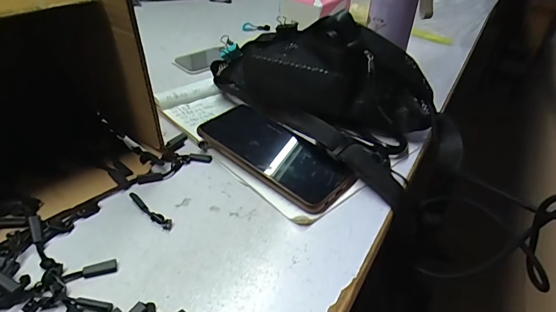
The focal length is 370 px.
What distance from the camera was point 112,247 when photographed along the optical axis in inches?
11.91

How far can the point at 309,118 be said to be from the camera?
406 mm

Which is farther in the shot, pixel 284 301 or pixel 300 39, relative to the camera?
pixel 300 39

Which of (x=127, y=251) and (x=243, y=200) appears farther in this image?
(x=243, y=200)

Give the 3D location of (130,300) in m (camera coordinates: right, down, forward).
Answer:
(-0.105, 0.104, 0.267)

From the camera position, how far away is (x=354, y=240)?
12.56 inches

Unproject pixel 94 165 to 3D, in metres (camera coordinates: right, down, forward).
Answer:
(-0.184, 0.010, 0.375)

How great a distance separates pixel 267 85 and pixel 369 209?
0.188 m

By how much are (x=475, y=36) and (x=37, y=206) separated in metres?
0.759

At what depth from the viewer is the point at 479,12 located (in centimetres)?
68.2

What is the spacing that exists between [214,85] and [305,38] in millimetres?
147

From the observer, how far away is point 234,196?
0.357 m

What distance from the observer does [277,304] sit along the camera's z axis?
0.878ft

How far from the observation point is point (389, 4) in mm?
502

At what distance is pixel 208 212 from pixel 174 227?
0.033 metres

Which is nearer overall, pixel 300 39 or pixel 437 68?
pixel 300 39

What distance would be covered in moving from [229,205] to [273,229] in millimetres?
50

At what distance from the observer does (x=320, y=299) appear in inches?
10.72

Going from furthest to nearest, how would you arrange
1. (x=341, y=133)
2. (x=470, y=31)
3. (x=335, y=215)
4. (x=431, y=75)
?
(x=431, y=75) → (x=470, y=31) → (x=341, y=133) → (x=335, y=215)

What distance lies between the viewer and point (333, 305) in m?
0.268

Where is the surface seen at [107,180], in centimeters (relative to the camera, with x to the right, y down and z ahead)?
(-16.4, 2.3, 36.0)

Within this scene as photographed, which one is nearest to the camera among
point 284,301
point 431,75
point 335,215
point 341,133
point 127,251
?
point 284,301
